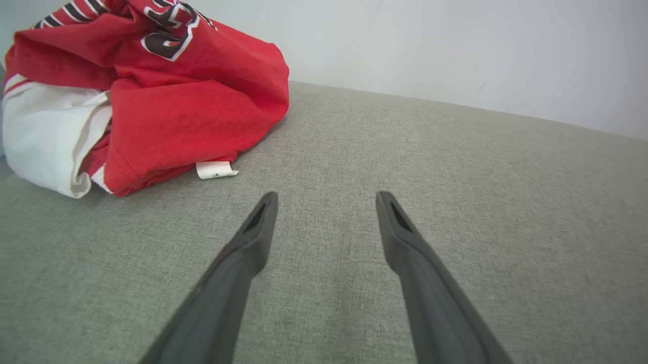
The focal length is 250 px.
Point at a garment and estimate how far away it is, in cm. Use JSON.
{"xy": [167, 95], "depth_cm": 17.3}
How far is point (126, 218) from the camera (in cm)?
16.7
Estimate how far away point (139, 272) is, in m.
0.145
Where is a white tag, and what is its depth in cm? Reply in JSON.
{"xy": [214, 170], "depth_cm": 19.2}
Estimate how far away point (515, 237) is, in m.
0.179
